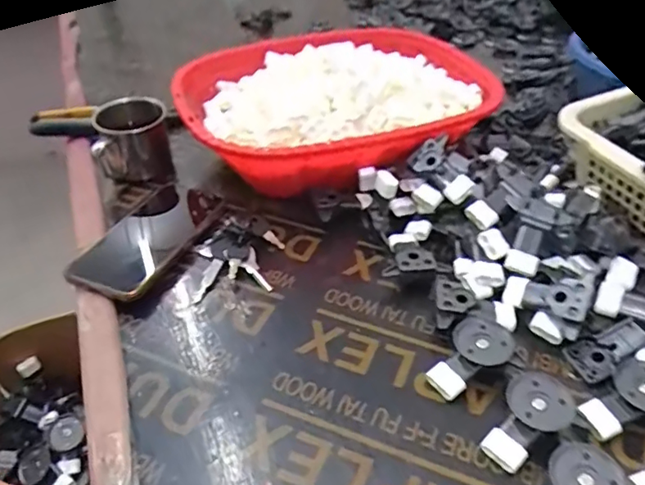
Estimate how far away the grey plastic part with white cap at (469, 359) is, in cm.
41.9
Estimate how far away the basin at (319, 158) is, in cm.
65.3
